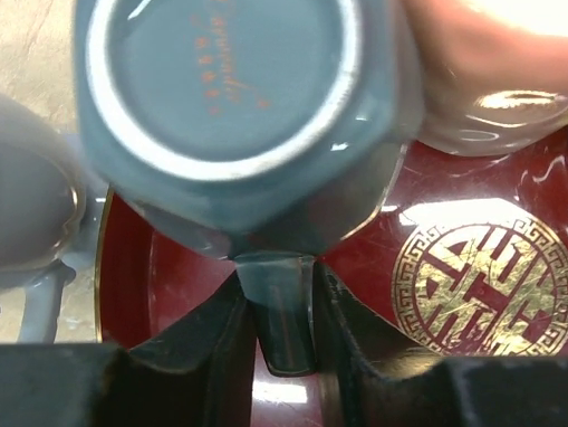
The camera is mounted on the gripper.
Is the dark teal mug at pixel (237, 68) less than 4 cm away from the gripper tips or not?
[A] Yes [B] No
[B]
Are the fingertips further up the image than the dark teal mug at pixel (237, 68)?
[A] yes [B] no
[B]
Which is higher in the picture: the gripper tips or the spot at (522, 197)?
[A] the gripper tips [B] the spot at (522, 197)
[B]
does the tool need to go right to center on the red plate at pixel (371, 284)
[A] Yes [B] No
[A]
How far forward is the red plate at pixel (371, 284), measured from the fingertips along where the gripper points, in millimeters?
13 mm
